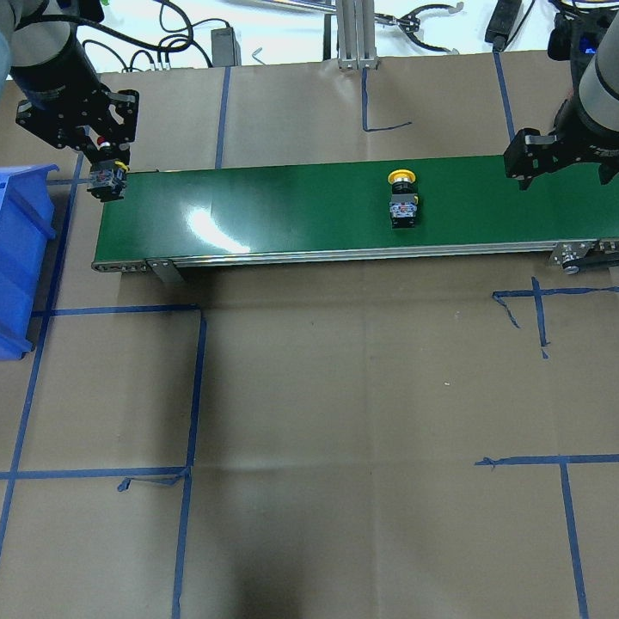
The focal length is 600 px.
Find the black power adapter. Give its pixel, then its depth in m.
(504, 15), 1.198 m
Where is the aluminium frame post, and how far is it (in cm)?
(356, 18), 97.1 cm
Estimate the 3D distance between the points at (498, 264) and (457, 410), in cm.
23.5
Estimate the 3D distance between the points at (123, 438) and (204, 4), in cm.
95.0
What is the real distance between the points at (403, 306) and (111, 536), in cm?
49.5
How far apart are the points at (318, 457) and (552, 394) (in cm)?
32.5
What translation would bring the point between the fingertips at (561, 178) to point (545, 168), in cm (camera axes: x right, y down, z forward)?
-4.0, 0.4, -6.8
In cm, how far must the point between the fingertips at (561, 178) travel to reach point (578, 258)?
20.4
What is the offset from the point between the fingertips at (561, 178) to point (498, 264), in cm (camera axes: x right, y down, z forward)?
-2.3, 8.3, 20.9
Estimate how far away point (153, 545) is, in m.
0.762
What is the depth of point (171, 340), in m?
0.875
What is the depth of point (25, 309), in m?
0.885
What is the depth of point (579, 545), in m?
0.735
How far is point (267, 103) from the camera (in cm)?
104.8
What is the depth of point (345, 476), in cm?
78.1
